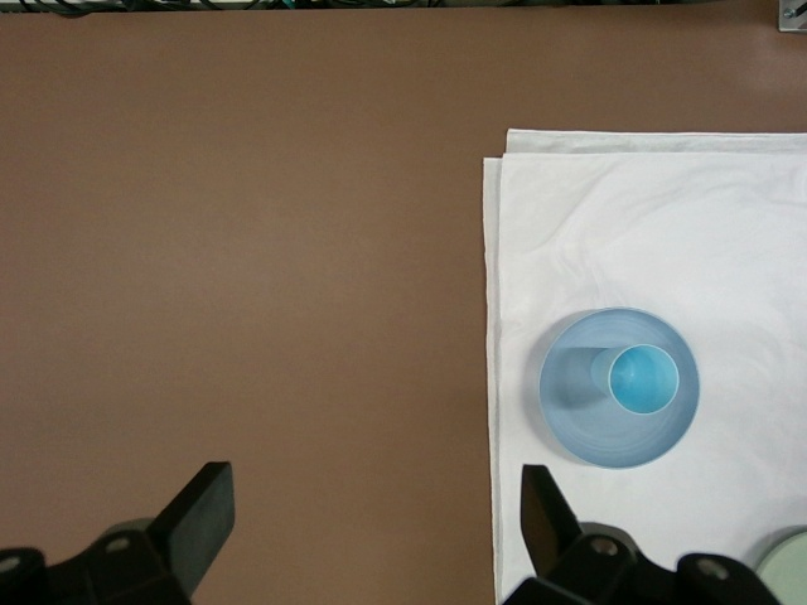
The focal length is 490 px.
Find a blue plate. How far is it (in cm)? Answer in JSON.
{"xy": [614, 437], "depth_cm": 60.6}
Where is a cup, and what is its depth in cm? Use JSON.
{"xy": [637, 374], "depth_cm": 58.0}
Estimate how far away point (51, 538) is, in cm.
62.7
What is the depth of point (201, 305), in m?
0.62
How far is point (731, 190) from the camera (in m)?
0.61
